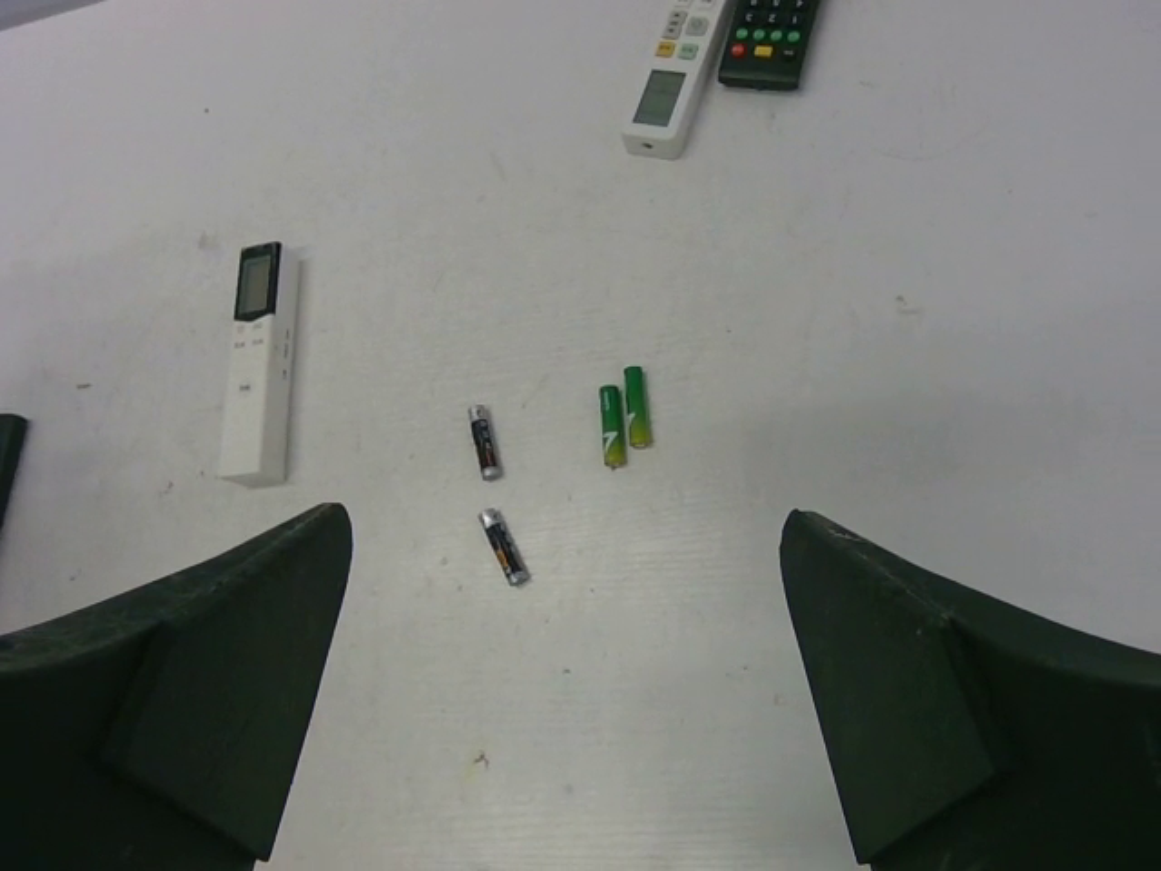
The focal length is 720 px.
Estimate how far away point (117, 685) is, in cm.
7.3
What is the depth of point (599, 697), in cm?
34.8
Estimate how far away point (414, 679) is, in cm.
37.3
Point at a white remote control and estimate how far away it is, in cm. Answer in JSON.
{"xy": [686, 49], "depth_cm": 41.5}
